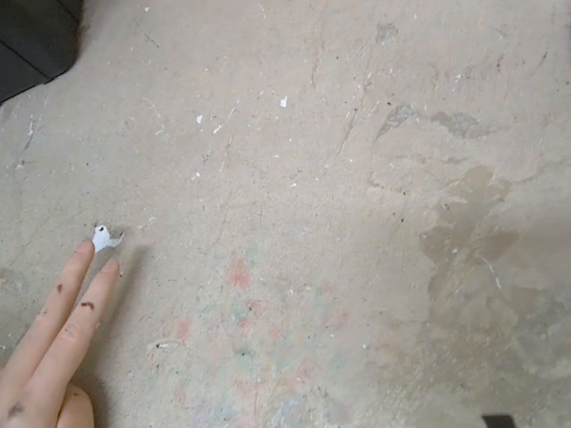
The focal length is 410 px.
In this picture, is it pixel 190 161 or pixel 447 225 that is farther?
pixel 190 161

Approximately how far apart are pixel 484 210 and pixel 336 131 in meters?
0.107

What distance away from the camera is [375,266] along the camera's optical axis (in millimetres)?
228

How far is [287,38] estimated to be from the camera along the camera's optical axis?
0.329m

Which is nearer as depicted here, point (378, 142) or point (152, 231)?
point (378, 142)

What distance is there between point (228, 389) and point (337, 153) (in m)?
0.147

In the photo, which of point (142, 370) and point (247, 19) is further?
point (247, 19)

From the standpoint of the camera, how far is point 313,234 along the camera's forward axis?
0.824 ft

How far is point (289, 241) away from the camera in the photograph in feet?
0.842

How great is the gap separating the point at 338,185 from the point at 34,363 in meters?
0.200

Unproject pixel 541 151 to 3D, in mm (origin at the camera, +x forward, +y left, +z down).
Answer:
(214, -140, -32)

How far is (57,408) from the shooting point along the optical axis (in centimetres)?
23.8

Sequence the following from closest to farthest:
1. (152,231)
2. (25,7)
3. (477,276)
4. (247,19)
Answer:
(477,276) < (152,231) < (247,19) < (25,7)

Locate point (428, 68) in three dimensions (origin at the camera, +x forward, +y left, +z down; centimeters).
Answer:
(26.5, -9.5, -8.9)

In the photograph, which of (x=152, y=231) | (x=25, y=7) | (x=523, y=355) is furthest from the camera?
(x=25, y=7)

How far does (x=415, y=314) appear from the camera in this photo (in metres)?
0.209

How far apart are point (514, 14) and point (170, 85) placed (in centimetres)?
26.6

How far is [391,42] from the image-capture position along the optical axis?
28.6cm

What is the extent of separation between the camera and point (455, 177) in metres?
0.229

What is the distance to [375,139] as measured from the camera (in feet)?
0.852

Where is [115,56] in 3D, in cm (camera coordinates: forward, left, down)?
(41.3, 15.9, -14.0)

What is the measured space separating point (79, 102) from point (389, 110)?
29.5 cm

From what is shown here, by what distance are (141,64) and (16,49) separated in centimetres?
11.2
